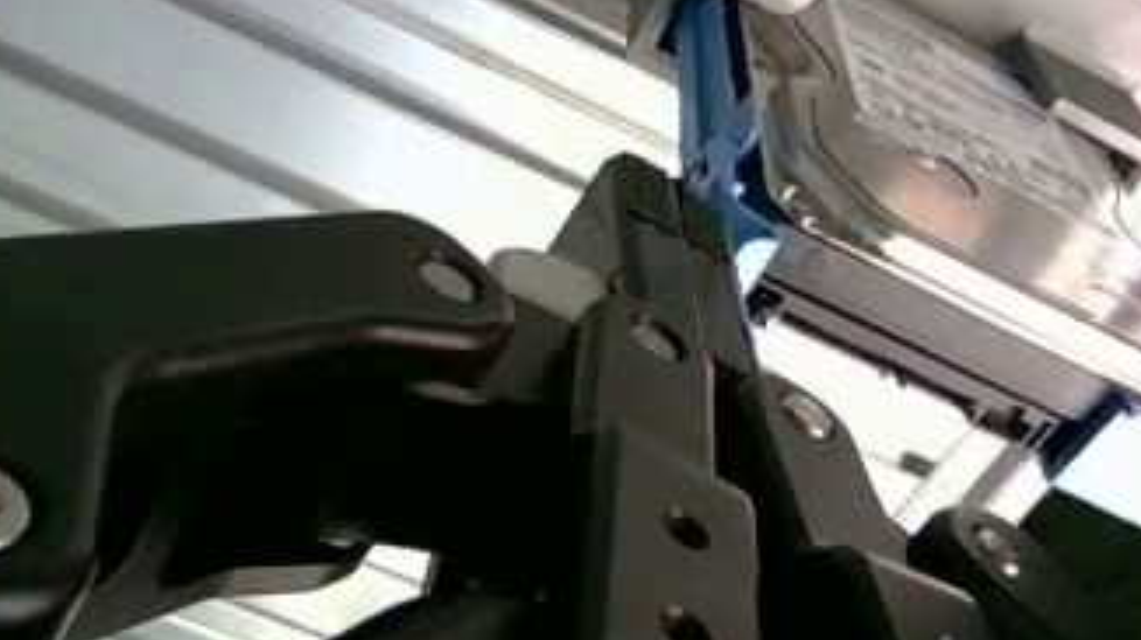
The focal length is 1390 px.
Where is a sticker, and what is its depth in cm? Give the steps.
Location: (957, 106)
Edges: (844, 47), (1098, 188)
Span in pixels = √((1098 − 844)² + (188 − 47)²) = 291 px
True span ≈ 6.2 cm
Depth = focal length × true span / span in pixels = 1390 × 6.2 / 291 = 29.6 cm
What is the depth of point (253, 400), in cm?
9.9
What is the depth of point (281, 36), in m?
0.368
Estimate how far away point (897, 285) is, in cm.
22.1
